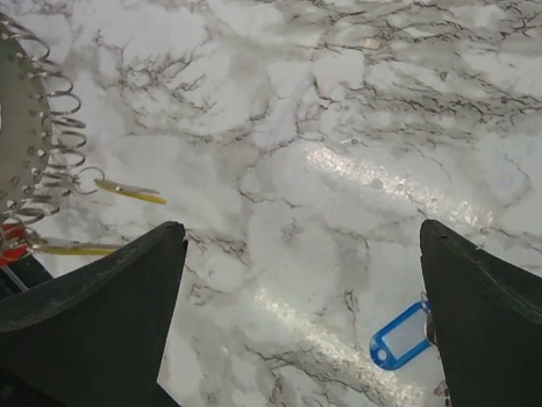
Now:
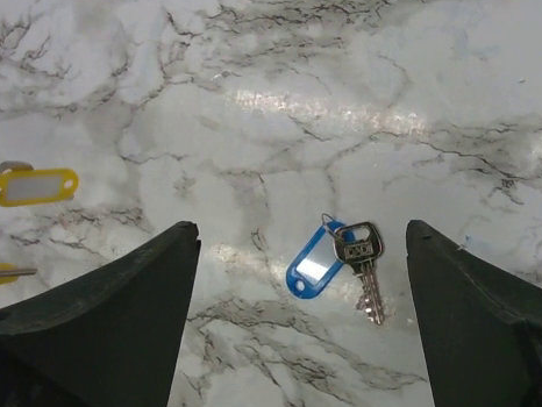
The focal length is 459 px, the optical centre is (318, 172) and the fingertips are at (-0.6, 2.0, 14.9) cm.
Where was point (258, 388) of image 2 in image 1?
out of view
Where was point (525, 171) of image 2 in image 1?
out of view
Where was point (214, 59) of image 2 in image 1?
[347, 126]
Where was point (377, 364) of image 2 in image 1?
out of view
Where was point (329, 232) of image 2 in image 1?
[424, 310]
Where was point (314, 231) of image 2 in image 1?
[408, 306]
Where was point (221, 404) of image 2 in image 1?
out of view
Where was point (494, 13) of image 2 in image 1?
out of view
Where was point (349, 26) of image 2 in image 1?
[481, 125]
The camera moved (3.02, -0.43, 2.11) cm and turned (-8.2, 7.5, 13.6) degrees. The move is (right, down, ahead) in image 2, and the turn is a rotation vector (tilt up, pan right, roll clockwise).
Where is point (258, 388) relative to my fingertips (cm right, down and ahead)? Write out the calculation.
Match in image 1: out of view, so can't triangulate
Estimated depth ≈ 26.0 cm
Right of the camera ≈ -3.4 cm
Down from the camera ≈ 12.4 cm
From the fingertips = (right, down, depth) − fingertips = (-3.4, 12.4, 26.0) − (-0.6, 2.0, 14.9) = (-2.8, 10.4, 11.1) cm
Would closing now pinch that exact spot? no
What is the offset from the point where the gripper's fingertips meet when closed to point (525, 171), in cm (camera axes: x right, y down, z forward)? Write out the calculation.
Match in image 1: out of view, so can't triangulate
Estimated depth ≈ 21.5 cm
Right of the camera = (x − centre x) × depth / focal length = (525 − 318) × 21.5 / 459 = 9.7 cm
Down from the camera = (y − centre y) × depth / focal length = (171 − 172) × 21.5 / 459 = 0.0 cm
From the fingertips = (right, down, depth) − fingertips = (9.7, 0.0, 21.5) − (-0.6, 2.0, 14.9) = (10.3, -2.0, 6.6) cm
Would closing now pinch that exact spot? no
